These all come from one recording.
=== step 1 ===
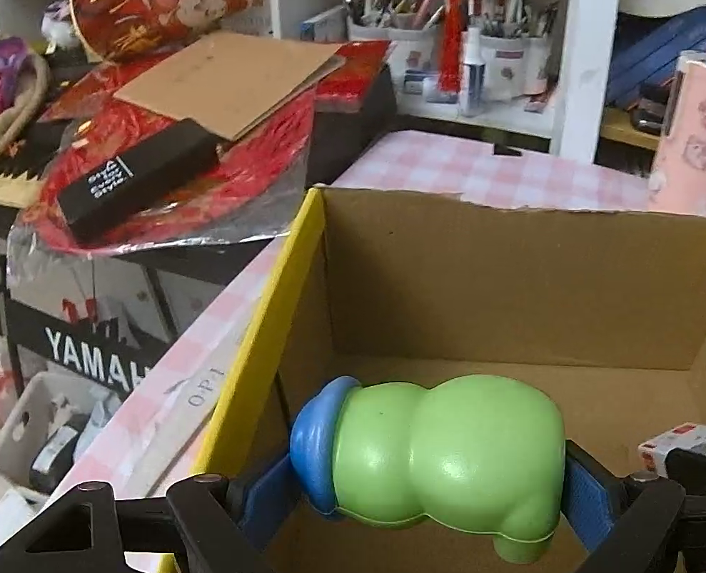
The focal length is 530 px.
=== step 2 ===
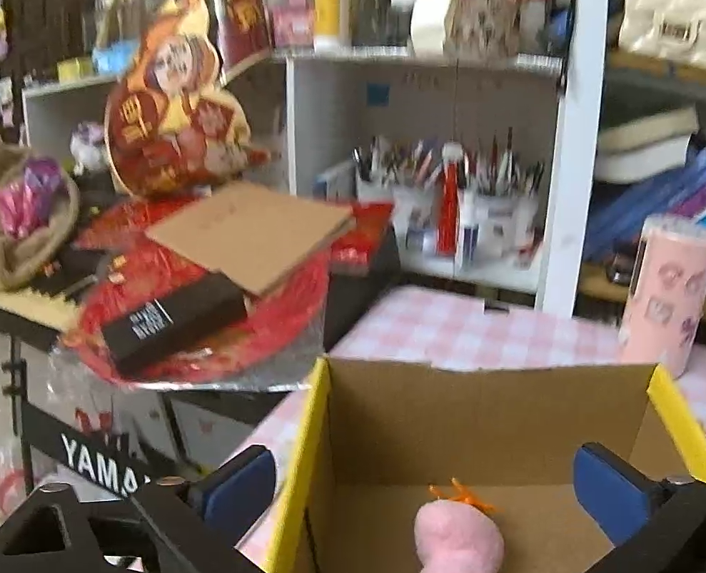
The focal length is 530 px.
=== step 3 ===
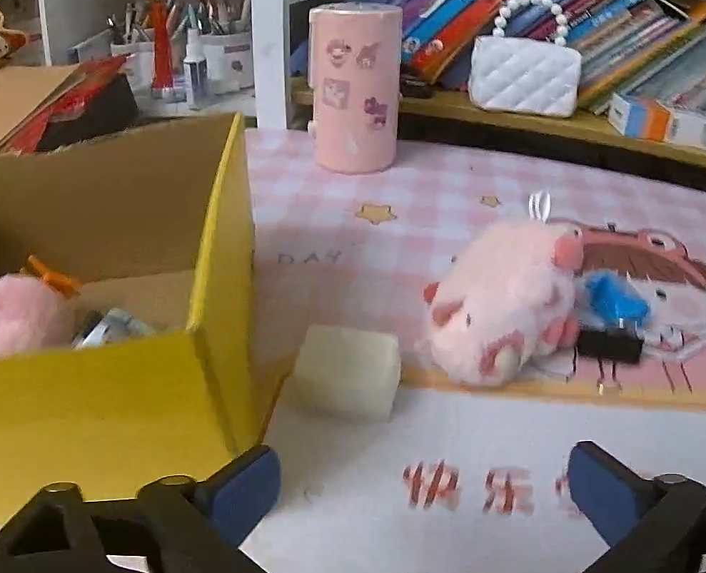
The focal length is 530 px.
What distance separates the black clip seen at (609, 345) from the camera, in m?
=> 0.302 m
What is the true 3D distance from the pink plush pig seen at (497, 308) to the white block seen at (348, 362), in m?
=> 0.082 m
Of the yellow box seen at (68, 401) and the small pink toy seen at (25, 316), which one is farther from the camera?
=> the small pink toy
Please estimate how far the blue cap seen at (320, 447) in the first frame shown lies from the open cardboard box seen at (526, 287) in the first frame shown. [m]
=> 0.191 m
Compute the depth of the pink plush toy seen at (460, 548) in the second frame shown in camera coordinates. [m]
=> 0.277 m
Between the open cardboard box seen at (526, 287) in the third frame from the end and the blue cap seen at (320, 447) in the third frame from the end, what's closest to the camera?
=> the blue cap
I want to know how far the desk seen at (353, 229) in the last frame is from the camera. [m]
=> 0.434 m
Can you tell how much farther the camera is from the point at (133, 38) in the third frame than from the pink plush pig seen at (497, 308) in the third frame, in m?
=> 0.465 m
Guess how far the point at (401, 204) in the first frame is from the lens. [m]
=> 0.265 m
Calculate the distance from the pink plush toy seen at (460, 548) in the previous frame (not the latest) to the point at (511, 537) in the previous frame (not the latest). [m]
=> 0.081 m
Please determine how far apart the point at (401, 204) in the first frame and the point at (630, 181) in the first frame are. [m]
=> 0.360 m
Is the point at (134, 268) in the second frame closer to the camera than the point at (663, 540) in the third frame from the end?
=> nope
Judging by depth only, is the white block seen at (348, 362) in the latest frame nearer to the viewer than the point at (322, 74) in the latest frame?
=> yep
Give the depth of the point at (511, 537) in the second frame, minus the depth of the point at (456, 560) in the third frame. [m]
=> 0.125 m
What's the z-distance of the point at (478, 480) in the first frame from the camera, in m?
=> 0.108 m
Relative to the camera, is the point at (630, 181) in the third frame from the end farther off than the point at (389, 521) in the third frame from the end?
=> yep
